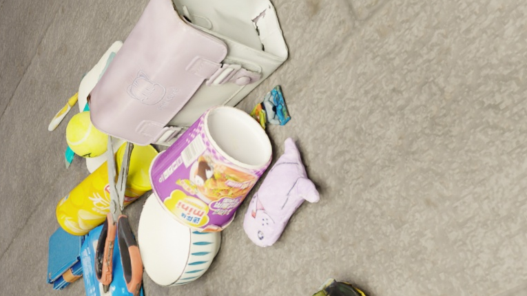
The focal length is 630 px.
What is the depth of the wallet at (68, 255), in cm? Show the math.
Edges: (61, 228), (58, 289)
Actual span across the view: about 10.2 cm
Apparent span = sqrt((61 - 58)^2 + (289 - 228)^2) = 61 px
Distance from the camera = focal length * actual span / apparent span = 630 * 10.2 / 61 = 105.3 cm
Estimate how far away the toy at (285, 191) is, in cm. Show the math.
Edges: (298, 149), (248, 237)
Actual span across the view: about 10.2 cm
Apparent span = sqrt((298 - 248)^2 + (237 - 149)^2) = 101 px
Distance from the camera = focal length * actual span / apparent span = 630 * 10.2 / 101 = 63.6 cm
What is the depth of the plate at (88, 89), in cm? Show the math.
Edges: (111, 45), (92, 171)
Actual span across the view: about 18.8 cm
Apparent span = sqrt((111 - 92)^2 + (171 - 45)^2) = 127 px
Distance from the camera = focal length * actual span / apparent span = 630 * 18.8 / 127 = 93.3 cm
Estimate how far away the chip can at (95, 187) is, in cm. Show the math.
Edges: (64, 230), (155, 149)
Actual span across the view: about 17.6 cm
Apparent span = sqrt((155 - 64)^2 + (230 - 149)^2) = 122 px
Distance from the camera = focal length * actual span / apparent span = 630 * 17.6 / 122 = 90.9 cm
